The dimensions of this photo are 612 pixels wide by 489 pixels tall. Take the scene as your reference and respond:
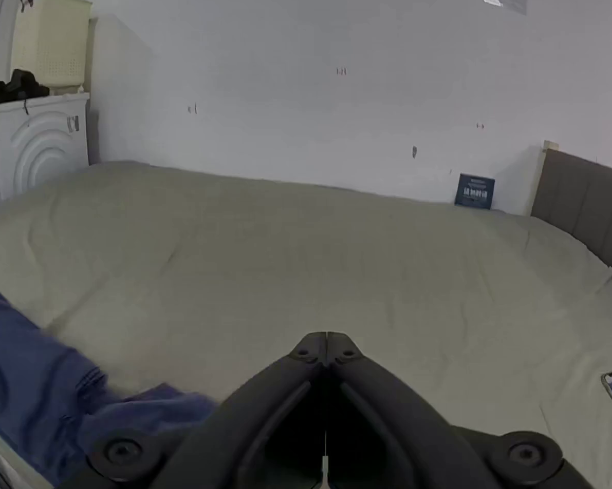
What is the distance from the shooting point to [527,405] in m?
0.29

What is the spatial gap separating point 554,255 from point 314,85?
104.1 cm

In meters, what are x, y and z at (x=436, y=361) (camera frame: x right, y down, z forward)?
(0.183, 0.175, 0.376)

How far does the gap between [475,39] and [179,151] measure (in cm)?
139.1

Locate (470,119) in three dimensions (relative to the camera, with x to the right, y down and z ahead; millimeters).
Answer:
(673, -500, 986)

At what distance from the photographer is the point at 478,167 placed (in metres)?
1.07

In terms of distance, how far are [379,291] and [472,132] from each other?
914 millimetres

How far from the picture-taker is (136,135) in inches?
48.61

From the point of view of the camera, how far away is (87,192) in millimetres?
821

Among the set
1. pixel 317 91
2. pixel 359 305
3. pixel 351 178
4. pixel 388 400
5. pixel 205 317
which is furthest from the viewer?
pixel 351 178

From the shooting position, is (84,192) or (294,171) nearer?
(84,192)

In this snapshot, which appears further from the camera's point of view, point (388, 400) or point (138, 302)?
point (138, 302)

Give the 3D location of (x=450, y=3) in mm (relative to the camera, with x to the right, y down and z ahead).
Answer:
(563, -943, 784)

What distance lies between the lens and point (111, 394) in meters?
0.28

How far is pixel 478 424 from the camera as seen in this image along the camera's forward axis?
279 millimetres

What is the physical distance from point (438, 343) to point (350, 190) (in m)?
0.84

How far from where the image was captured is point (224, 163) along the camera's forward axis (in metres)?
1.23

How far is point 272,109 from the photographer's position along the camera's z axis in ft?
3.60

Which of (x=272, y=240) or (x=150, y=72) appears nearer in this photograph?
(x=272, y=240)

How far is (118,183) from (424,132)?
1209 millimetres

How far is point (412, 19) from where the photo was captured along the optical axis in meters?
0.85

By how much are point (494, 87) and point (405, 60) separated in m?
0.40

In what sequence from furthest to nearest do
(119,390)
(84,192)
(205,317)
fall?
(84,192) → (205,317) → (119,390)
